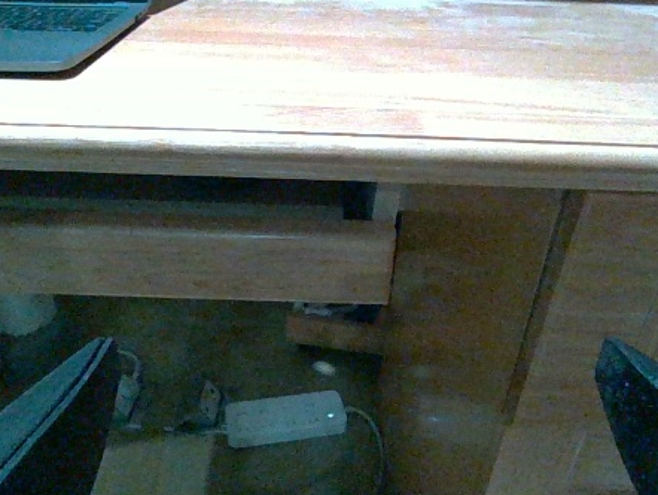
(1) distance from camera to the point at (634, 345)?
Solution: 391 millimeters
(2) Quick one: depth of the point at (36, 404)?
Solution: 76 millimeters
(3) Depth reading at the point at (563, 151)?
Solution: 304 millimeters
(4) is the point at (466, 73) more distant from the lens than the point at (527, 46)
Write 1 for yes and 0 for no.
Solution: 0
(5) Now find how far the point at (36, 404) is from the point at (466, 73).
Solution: 392 millimeters
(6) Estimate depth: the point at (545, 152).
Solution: 302 millimeters
